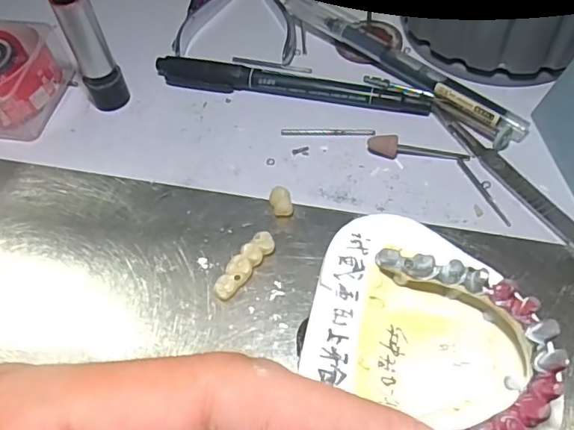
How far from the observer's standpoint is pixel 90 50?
24.2 cm

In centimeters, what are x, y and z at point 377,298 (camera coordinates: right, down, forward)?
(2.4, 2.2, 14.0)

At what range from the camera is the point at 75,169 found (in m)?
0.242

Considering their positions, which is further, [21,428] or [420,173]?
[420,173]

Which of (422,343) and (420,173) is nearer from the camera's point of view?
(422,343)

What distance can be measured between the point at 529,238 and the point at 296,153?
0.348ft

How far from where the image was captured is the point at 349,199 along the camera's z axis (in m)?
0.226

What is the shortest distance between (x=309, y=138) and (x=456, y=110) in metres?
0.070

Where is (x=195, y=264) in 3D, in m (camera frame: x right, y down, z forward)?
(-0.037, 0.020, 0.208)

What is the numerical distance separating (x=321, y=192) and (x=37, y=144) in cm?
14.2

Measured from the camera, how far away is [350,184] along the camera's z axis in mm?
230

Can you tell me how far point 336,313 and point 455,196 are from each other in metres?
0.107

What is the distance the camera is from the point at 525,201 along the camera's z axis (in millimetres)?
217

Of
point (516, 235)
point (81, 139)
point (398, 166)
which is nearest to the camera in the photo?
point (516, 235)

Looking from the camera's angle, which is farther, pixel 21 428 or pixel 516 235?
pixel 516 235

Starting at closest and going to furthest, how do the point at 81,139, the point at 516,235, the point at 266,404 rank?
the point at 266,404 < the point at 516,235 < the point at 81,139

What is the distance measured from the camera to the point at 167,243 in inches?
8.47

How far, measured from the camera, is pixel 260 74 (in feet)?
0.851

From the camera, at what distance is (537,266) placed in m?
0.201

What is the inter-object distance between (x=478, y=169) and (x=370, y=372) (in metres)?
0.128

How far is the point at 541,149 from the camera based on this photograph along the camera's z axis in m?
0.235

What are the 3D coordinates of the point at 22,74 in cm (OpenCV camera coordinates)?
(-12.4, -6.6, 24.3)

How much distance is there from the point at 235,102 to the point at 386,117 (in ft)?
0.251
